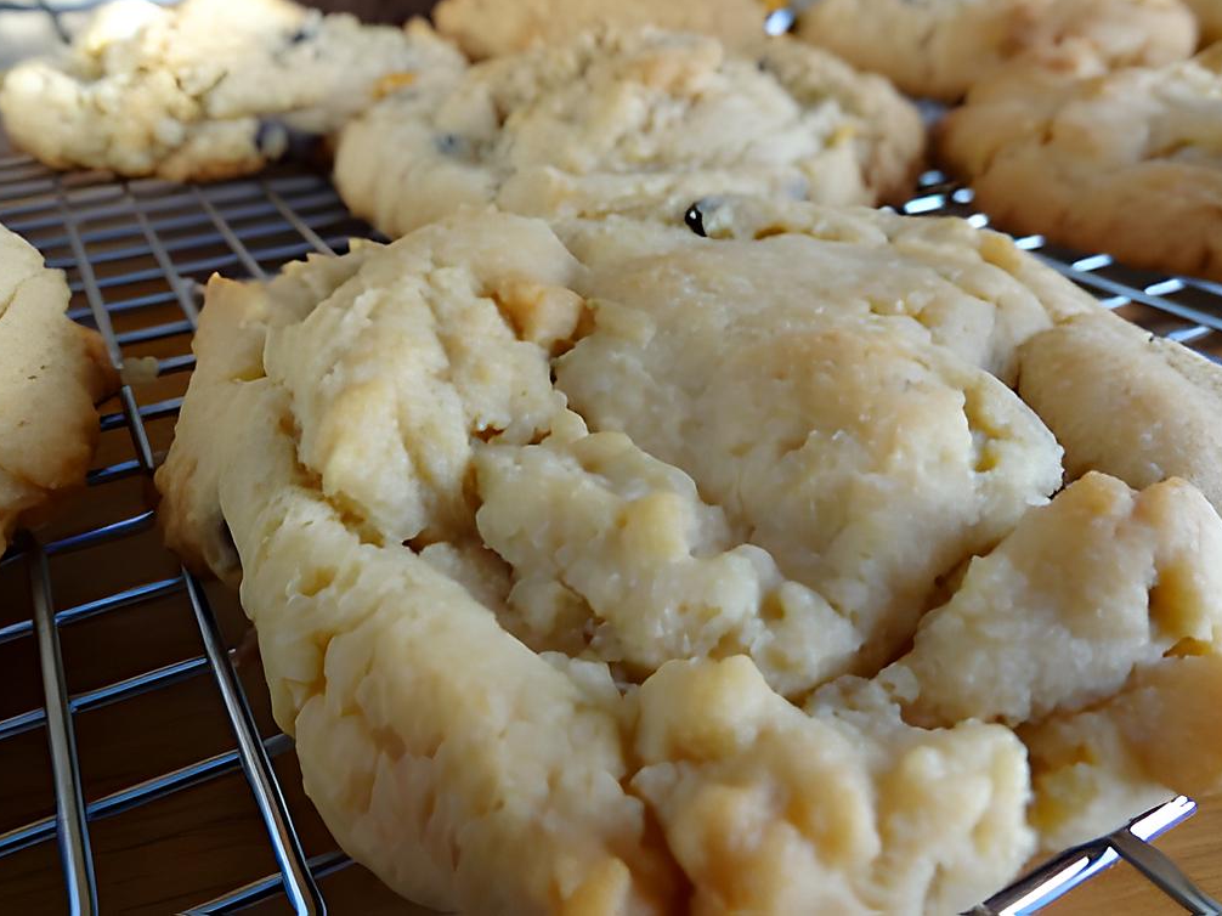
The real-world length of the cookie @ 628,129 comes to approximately 8.0 cm.
